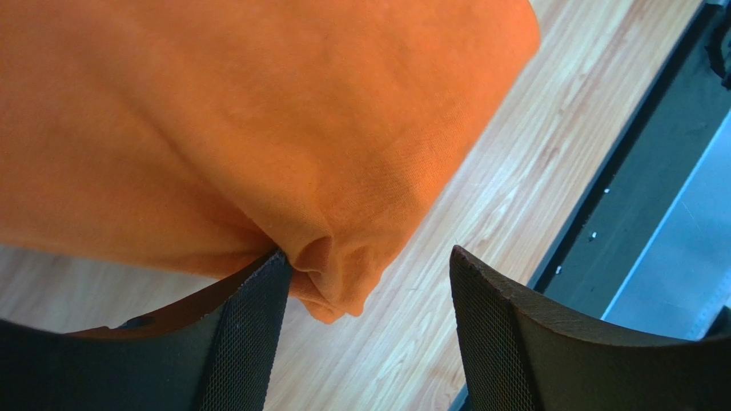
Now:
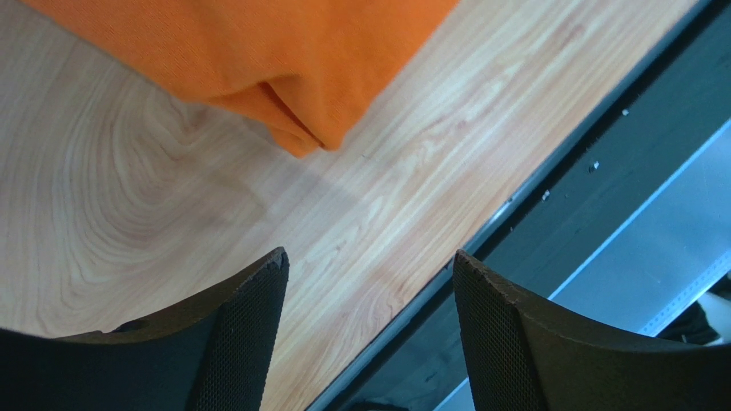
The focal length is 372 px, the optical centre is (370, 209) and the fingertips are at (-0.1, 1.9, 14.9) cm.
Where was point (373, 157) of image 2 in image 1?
[419, 288]
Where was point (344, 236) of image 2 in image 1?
[404, 350]
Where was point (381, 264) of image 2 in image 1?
[436, 363]
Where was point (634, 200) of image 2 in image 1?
[634, 250]
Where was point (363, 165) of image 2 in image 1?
[413, 295]
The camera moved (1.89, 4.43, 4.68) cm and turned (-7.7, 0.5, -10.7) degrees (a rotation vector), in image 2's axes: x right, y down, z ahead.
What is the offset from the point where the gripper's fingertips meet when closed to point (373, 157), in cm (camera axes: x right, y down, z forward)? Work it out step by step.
Same point in image 1: (419, 288)
Lens distortion: small
Without the rotation = (419, 288) rotated by (7.7, -0.5, 10.7) degrees = (404, 244)
Shift in y = 244 − 157 = 87 px
Pixels from centre = 244 − 209 = 35 px
Depth = (focal length × move down − pixels from centre × move ahead) / shift = (372 × 4.43 − 35 × 4.68) / 87 = (1647.96 − 163.8) / 87 = 1484.16 / 87 = 17.1 cm
Right of the camera = (x − centre x) × depth / focal length = (373 − 370) × 17.1 / 372 = 0.1 cm
Down from the camera = (y − centre y) × depth / focal length = (157 − 209) × 17.1 / 372 = -2.4 cm
From the fingertips = (right, down, depth) − fingertips = (0.1, -2.4, 17.1) − (-0.1, 1.9, 14.9) = (0.2, -4.3, 2.2) cm
Between the fingers? no
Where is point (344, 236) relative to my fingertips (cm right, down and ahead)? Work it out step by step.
Same point in image 1: (404, 350)
Lens distortion: small
Without the rotation = (404, 350) rotated by (7.7, -0.5, 10.7) degrees = (378, 299)
Shift in y = 299 − 236 = 63 px
Pixels from centre = 299 − 209 = 90 px
Depth = (focal length × move down − pixels from centre × move ahead) / shift = (372 × 4.43 − 90 × 4.68) / 63 = (1647.96 − 421.2) / 63 = 1226.76 / 63 = 19.5 cm
Right of the camera = (x − centre x) × depth / focal length = (344 − 370) × 19.5 / 372 = -1.4 cm
Down from the camera = (y − centre y) × depth / focal length = (236 − 209) × 19.5 / 372 = 1.4 cm
From the fingertips = (right, down, depth) − fingertips = (-1.4, 1.4, 19.5) − (-0.1, 1.9, 14.9) = (-1.3, -0.5, 4.6) cm
Between the fingers? no
